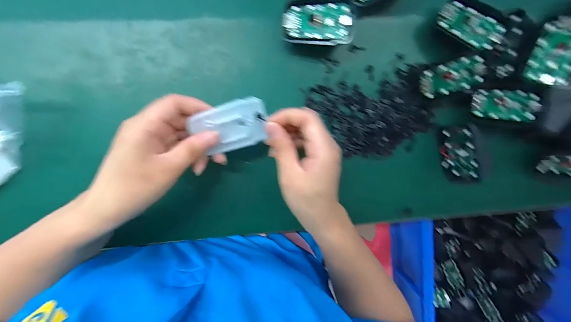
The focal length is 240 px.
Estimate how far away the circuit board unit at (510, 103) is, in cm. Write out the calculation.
Edge pixels: (471, 100), (541, 108)
Physical size ≈ 8.2 cm
Apparent size = √((541 - 471)² + (108 - 100)²) = 70 px
Depth = focal length · physical size / apparent size = 240 · 8.2 / 70 = 28.1 cm
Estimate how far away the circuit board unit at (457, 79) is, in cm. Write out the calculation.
Edge pixels: (419, 83), (487, 68)
Physical size ≈ 7.6 cm
Apparent size = √((487 - 419)² + (83 - 68)²) = 70 px
Depth = focal length · physical size / apparent size = 240 · 7.6 / 70 = 26.1 cm
